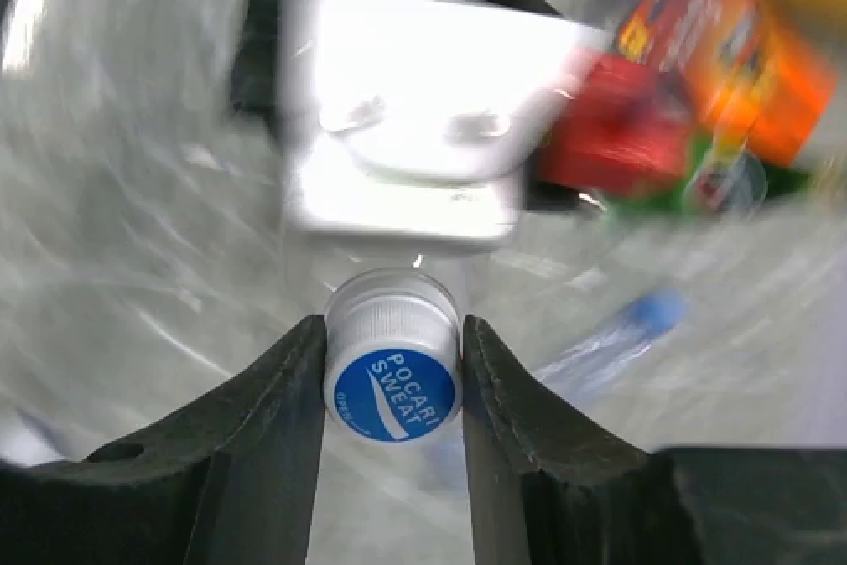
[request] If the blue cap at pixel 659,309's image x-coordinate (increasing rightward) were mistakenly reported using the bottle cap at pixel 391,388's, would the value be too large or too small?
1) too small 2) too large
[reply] 1)
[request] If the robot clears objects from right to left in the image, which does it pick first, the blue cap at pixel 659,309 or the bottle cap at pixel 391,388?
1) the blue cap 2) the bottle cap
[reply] 1)
